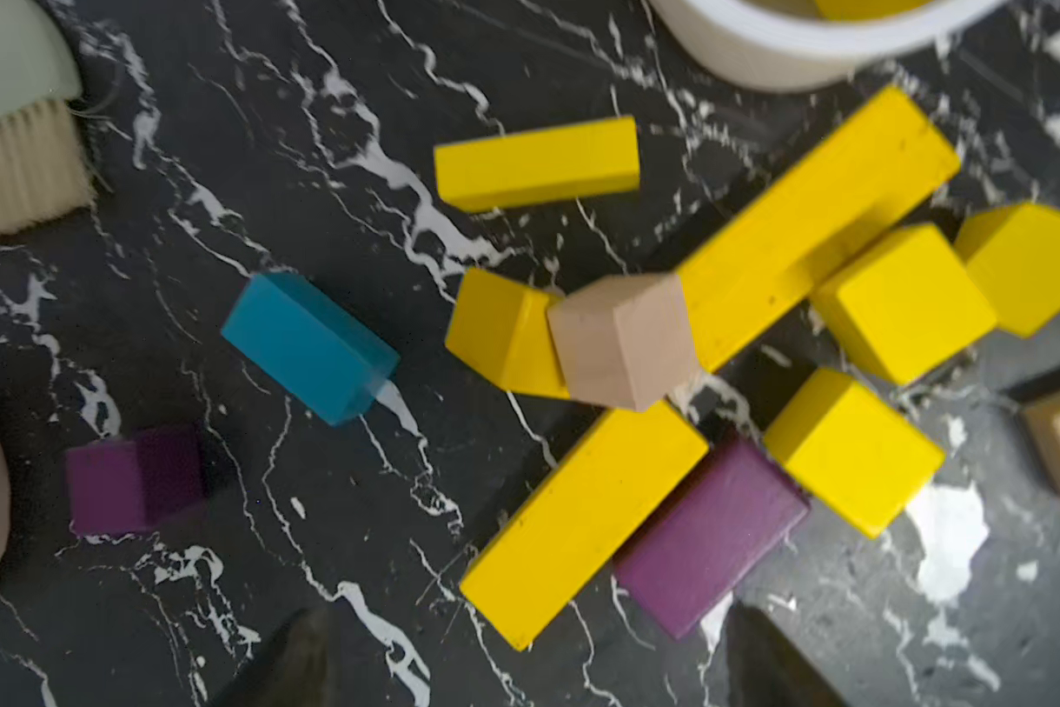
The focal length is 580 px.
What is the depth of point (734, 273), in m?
0.18
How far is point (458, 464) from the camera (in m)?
0.21
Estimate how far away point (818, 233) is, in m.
0.17
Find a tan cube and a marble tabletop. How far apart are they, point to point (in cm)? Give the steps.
Tan cube: at (620, 342), depth: about 15.7 cm
Marble tabletop: at (255, 26), depth: about 21.8 cm
Difference in the image plane: about 16.6 cm
Depth difference = 21.8 - 15.7 = 6.1 cm
Straight-line distance = sqrt(difference in the image plane^2 + depth difference^2) = sqrt(16.6^2 + 6.1^2) = 17.7 cm
